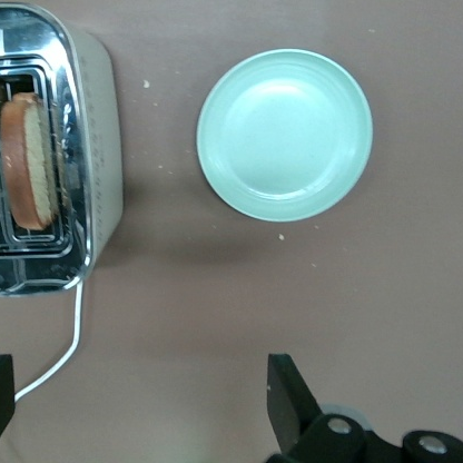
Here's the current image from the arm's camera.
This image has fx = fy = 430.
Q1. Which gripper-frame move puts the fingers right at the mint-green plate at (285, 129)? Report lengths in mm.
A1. 147 mm to the right / 115 mm up / 357 mm forward

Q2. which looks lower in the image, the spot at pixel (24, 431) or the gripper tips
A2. the spot at pixel (24, 431)

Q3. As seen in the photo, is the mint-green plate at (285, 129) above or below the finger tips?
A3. above

